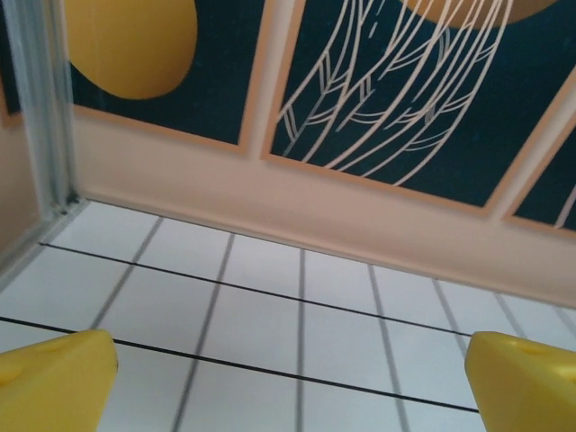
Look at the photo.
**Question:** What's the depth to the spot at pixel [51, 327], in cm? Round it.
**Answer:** 32 centimetres

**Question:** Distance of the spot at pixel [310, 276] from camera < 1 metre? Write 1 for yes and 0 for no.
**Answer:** 1

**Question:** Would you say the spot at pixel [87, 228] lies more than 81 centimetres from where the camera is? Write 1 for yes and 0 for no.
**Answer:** 0

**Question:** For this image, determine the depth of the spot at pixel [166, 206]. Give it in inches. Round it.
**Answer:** 20 inches

